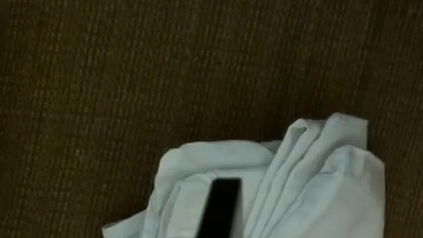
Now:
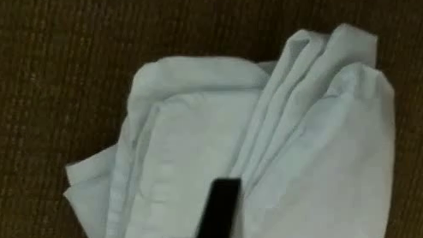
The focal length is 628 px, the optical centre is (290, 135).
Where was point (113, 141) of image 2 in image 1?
[142, 208]
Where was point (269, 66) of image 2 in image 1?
[274, 147]
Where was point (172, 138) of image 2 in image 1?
[191, 210]
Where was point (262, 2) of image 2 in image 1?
[270, 88]
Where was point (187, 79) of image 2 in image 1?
[204, 160]
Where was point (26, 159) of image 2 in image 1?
[69, 220]
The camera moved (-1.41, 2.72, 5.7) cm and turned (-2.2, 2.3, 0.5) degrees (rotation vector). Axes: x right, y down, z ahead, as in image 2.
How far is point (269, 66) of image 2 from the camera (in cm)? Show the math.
Same point in image 1: (274, 147)
Lens distortion: small
Corrected for the turn = (274, 147) rotated by (2.2, -2.3, -0.5) degrees = (249, 123)
Parallax in y = 123 - 66 = 57 px
Pixels from centre = 123 - 135 = -12 px
Depth = (focal length * move down - pixels from centre * move ahead) / parallax = (628 * 2.72 - (-12) * 5.7) / 57 = (1708.16 - (-68.4)) / 57 = 1776.56 / 57 = 31.2 cm
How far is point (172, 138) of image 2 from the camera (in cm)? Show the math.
Same point in image 1: (191, 210)
Lens distortion: small
Corrected for the turn = (191, 210) rotated by (2.2, -2.3, -0.5) degrees = (166, 187)
Parallax in y = 187 - 138 = 49 px
Pixels from centre = 187 - 135 = 52 px
Depth = (focal length * move down - pixels from centre * move ahead) / parallax = (628 * 2.72 - 52 * 5.7) / 49 = (1708.16 - 296.4) / 49 = 1411.76 / 49 = 28.8 cm
